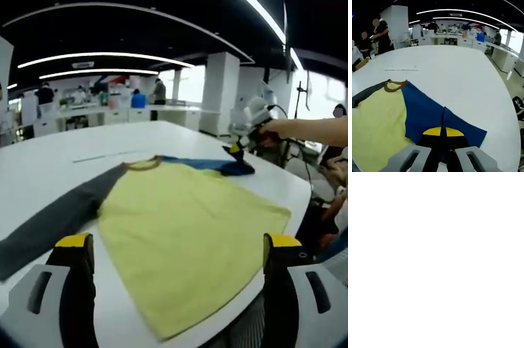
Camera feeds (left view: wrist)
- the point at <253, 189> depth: 397 millimetres
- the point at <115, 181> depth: 379 millimetres
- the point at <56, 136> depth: 735 millimetres
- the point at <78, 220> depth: 239 millimetres
